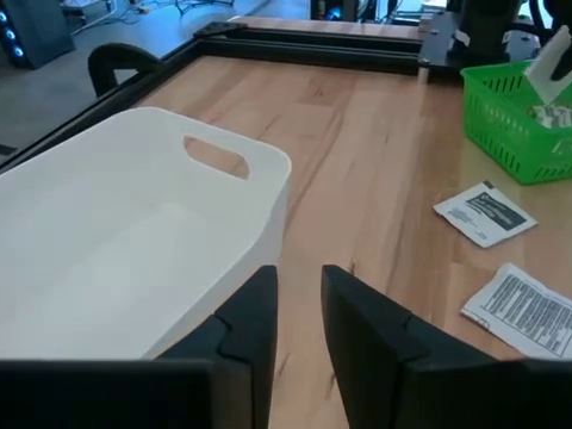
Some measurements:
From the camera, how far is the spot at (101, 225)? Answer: Approximately 10.8 inches
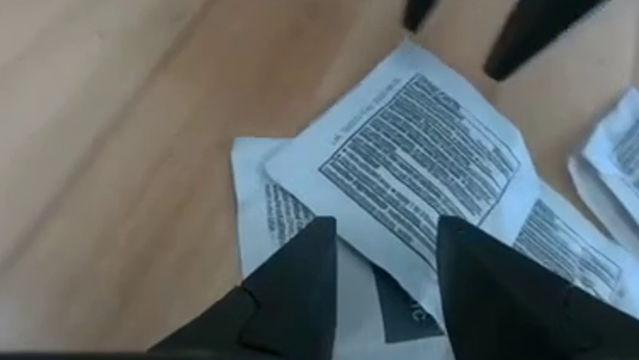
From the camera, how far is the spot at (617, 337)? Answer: Approximately 2.4 inches
